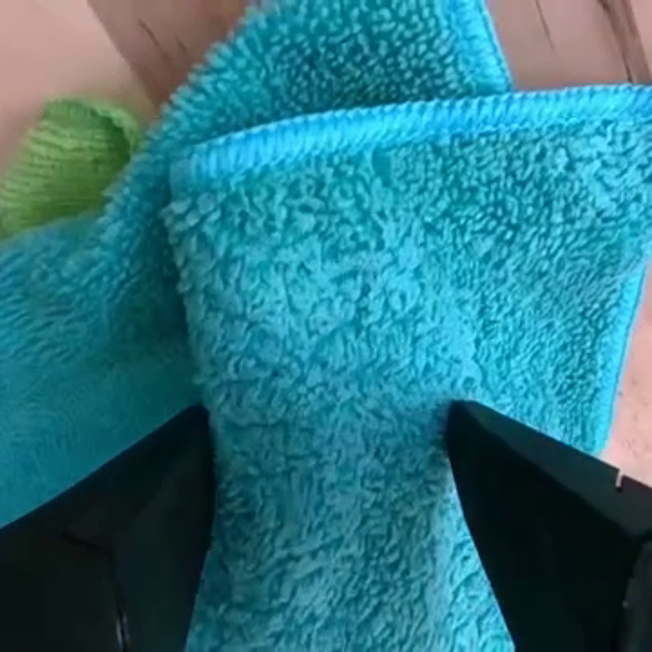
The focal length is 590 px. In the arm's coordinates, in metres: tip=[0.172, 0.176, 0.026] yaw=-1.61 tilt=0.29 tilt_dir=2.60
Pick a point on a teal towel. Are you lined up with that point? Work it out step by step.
Teal towel: pixel (384, 345)
Where the gripper would land: (343, 424)
Offset right in the picture ≈ 0.006 m
Offset up in the picture ≈ 0.017 m
Picture right, in the arm's axes = (cos(yaw), sin(yaw)) = (cos(-1.61), sin(-1.61)) = (-0.039, -0.999)
Picture up, in the arm's axes = (-sin(yaw), cos(yaw)) = (0.999, -0.039)
Move = offset right × picture right + offset up × picture up = 0.006 × (-0.039, -0.999) + 0.017 × (0.999, -0.039) = (0.017, -0.007) m
Target = tip + move = (0.172, 0.176) + (0.017, -0.007) = (0.189, 0.169) m
Length of the move = √(0.017² + (-0.007)²) = 0.018 m
Lined up (within 0.02 m)? 0.018 < 0.02, so yes
